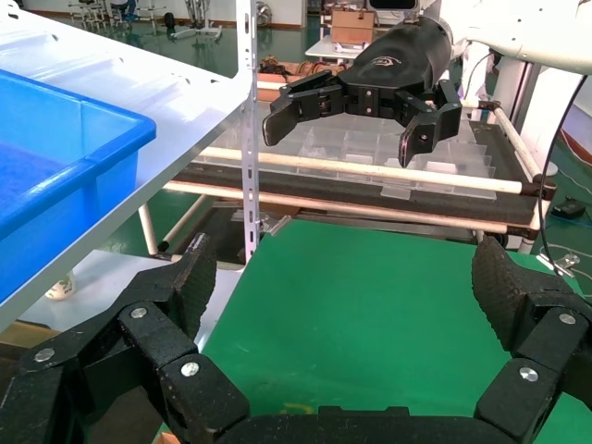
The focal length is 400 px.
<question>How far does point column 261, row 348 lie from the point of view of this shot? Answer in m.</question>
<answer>~0.572 m</answer>
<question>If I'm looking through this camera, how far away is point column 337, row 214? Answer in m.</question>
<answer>~1.081 m</answer>
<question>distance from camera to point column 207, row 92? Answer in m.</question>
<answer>~0.627 m</answer>
